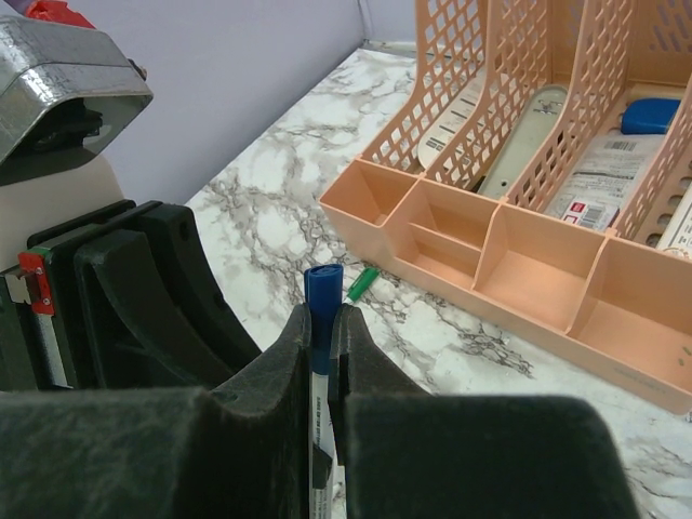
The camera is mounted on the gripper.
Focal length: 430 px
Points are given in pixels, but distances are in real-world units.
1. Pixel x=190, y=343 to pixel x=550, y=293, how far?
approximately 29 centimeters
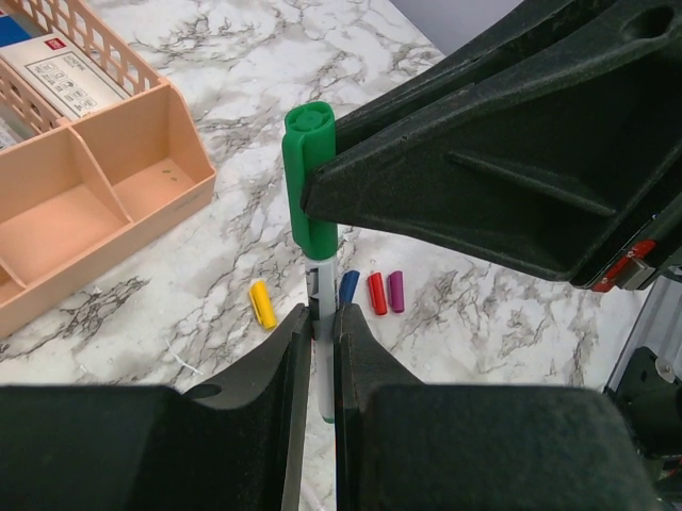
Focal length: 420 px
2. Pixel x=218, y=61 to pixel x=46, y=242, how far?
approximately 28 centimeters
